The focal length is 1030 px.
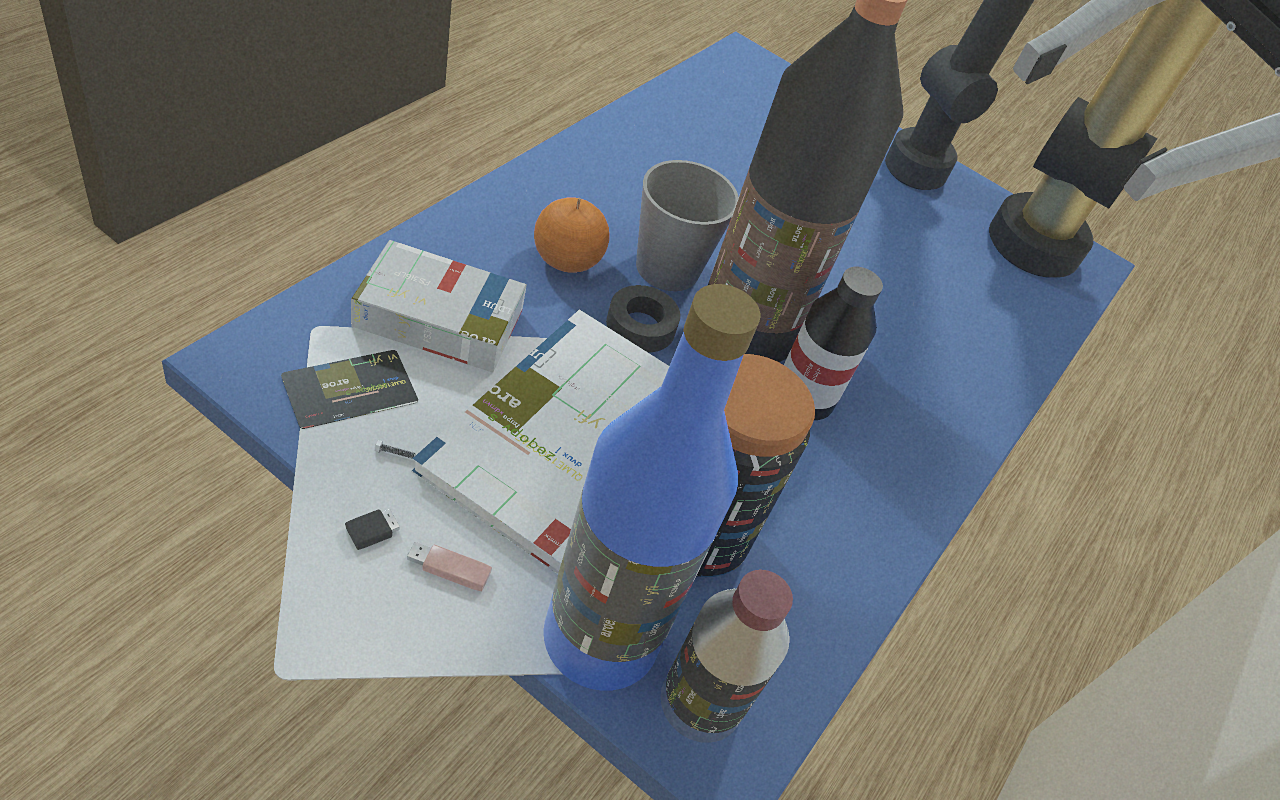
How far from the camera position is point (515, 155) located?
7.199 feet

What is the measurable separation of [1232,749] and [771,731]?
1.598ft

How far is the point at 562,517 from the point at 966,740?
1.072m

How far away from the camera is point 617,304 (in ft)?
2.765

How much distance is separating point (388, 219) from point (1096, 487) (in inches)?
56.18

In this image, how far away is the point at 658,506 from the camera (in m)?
0.500

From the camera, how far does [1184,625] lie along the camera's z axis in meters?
1.223

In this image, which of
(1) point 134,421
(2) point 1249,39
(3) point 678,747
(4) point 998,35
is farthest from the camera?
(1) point 134,421

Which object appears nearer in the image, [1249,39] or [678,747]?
[1249,39]

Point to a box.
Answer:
(438, 305)

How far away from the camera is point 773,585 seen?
0.557 m

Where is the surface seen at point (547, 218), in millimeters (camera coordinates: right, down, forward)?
(-76, -149, 847)

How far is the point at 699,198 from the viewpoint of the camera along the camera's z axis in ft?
2.923

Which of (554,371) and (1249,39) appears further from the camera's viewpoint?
(554,371)

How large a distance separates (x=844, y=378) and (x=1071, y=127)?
0.355 m

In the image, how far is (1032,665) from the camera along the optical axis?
5.372 feet

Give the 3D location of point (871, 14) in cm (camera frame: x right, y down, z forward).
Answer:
(14.6, -24.3, 65.3)

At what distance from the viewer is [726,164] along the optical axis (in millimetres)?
1031
